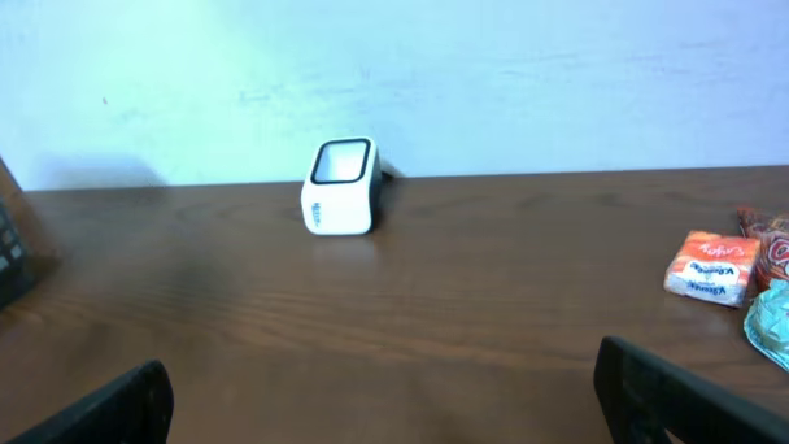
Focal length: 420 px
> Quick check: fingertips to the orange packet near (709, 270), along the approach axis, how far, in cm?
23.0 cm
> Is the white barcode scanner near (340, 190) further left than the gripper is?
Yes
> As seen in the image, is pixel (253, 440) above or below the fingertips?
Below
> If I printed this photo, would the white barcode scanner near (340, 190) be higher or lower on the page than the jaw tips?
Higher
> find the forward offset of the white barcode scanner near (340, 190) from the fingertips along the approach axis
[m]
0.414 m
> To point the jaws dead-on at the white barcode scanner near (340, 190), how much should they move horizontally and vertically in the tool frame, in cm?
3.8 cm to the left and 9.5 cm down
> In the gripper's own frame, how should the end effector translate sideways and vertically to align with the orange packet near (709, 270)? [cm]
27.9 cm to the right and 10.1 cm down
